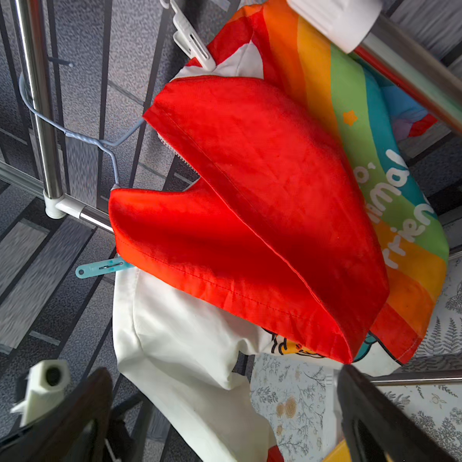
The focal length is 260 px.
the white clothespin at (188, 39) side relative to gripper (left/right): left
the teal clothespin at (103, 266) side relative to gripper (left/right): left
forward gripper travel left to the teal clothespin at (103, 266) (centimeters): 17.0
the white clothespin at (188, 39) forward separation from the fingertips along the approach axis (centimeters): 28.8
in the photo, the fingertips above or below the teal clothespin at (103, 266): below
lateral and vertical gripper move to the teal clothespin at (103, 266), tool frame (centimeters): left by 12.9, down by 6.7
